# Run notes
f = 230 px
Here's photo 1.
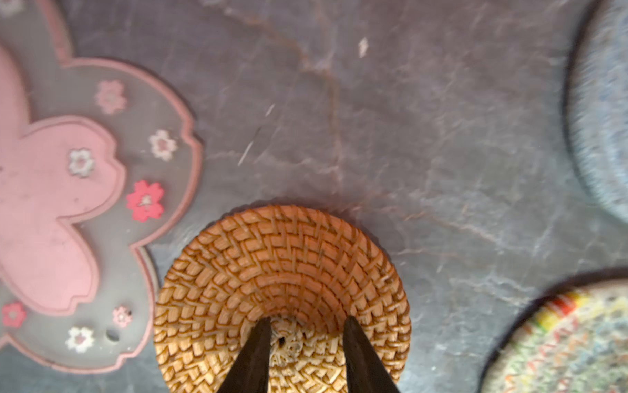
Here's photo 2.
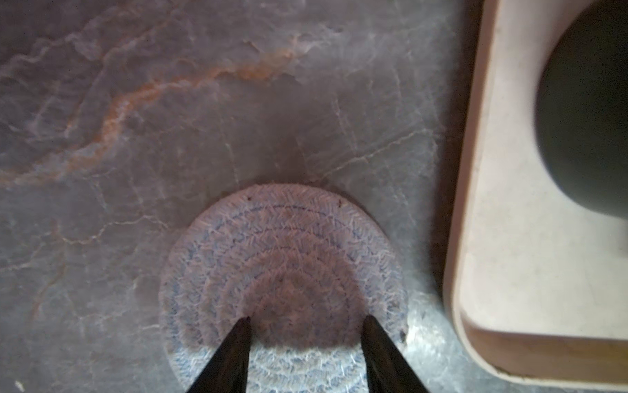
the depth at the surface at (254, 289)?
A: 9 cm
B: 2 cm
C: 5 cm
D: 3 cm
A: 9 cm
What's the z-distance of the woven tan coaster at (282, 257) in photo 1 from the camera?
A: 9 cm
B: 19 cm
A: 9 cm
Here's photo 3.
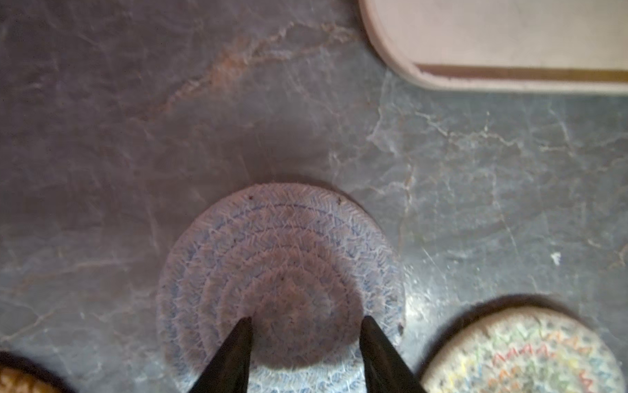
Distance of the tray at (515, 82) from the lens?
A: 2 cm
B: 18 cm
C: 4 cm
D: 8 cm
D: 8 cm
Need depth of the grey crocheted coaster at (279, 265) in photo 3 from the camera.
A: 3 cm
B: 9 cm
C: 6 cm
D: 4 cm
B: 9 cm
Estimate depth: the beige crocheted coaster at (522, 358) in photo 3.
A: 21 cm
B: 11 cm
B: 11 cm
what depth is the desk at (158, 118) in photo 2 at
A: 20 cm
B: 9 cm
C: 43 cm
B: 9 cm
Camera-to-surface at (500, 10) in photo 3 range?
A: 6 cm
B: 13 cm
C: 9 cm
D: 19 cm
C: 9 cm
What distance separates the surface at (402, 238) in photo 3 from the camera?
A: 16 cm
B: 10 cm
B: 10 cm
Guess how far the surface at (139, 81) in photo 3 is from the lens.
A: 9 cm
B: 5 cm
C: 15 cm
A: 9 cm
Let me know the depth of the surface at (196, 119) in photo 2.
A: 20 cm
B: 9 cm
B: 9 cm
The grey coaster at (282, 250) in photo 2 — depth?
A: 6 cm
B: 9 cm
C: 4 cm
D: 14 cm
B: 9 cm
